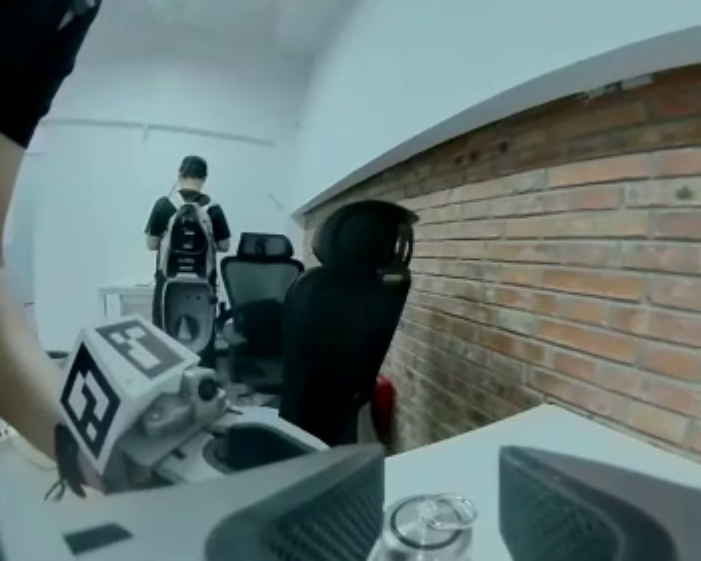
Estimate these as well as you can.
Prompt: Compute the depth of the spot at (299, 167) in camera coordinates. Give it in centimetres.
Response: 268.2 centimetres.

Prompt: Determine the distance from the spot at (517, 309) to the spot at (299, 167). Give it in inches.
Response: 96.7 inches.

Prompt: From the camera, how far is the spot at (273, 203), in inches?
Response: 121.4 inches.

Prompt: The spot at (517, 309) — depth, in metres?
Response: 0.639 metres.

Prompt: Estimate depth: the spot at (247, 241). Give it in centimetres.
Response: 188.8 centimetres.

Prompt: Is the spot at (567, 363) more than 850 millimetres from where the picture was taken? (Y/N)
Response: N.

